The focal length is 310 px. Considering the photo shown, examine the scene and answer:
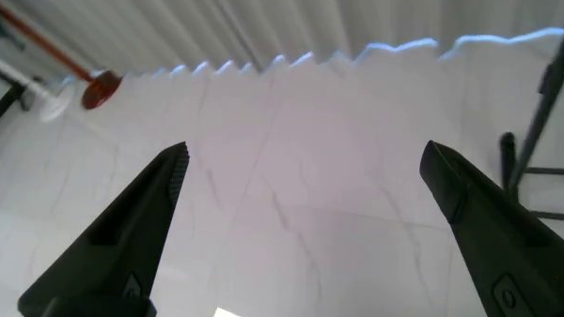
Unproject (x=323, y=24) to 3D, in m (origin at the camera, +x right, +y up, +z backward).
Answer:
(0.196, 0.617, -1.401)

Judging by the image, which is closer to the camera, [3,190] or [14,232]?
[14,232]

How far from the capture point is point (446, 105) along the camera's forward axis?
3.855 feet

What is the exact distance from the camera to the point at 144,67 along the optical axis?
2154 mm

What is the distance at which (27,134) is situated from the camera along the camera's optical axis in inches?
101.59

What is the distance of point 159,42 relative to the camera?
6.075 feet

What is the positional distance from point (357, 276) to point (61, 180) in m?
2.002

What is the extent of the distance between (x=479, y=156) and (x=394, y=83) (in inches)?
18.44

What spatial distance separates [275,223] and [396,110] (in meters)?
0.675

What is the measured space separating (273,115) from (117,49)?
4.335 feet

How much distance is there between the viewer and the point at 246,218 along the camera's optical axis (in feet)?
4.205

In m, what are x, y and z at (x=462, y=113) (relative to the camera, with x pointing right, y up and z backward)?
(0.677, 0.167, -1.130)

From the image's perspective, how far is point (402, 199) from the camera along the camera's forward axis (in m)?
1.065

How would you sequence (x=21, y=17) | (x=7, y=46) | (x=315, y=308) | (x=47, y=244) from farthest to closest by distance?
(x=7, y=46) → (x=21, y=17) → (x=47, y=244) → (x=315, y=308)

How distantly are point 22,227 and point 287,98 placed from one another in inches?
74.31

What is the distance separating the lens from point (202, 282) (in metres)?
1.208

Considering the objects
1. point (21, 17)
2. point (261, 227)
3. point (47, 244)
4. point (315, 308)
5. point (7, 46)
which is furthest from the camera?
point (7, 46)

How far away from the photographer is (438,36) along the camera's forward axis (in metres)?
1.241

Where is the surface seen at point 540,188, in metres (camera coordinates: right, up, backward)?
(0.786, -0.090, -0.916)

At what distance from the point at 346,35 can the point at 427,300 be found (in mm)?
1102

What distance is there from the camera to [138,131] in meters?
1.919

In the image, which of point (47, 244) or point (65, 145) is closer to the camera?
point (47, 244)
